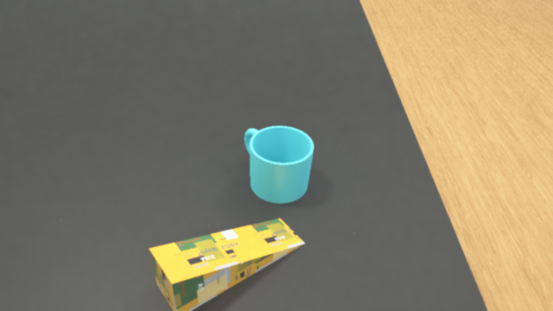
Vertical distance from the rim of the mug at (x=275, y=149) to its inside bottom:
6.2 centimeters
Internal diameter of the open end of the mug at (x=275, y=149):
7.6 centimeters
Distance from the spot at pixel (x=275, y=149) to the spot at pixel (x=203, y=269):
22.7 centimeters
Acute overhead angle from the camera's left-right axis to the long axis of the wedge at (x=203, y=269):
37 deg
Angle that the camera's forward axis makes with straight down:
52 deg
